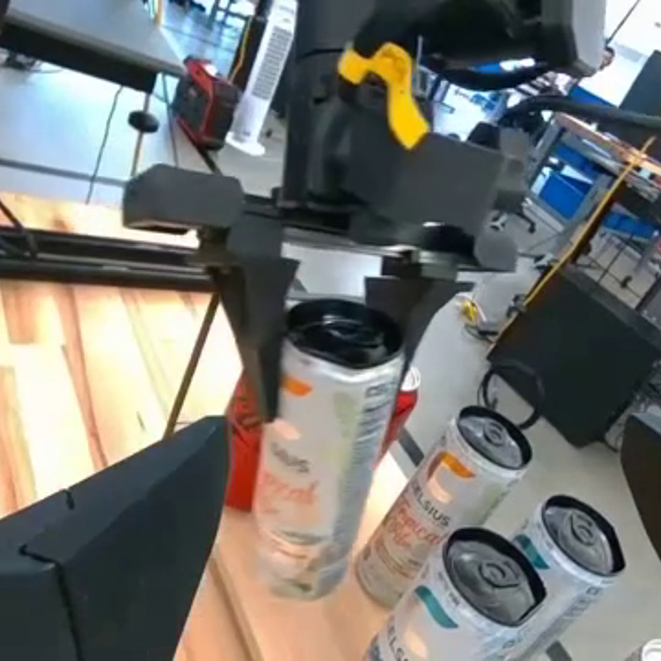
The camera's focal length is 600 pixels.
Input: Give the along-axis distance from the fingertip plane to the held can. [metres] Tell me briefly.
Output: 0.133 metres in the pointing direction.
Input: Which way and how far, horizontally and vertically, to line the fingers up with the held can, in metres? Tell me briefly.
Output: Correction is 0.041 metres to the left and 0.100 metres down.
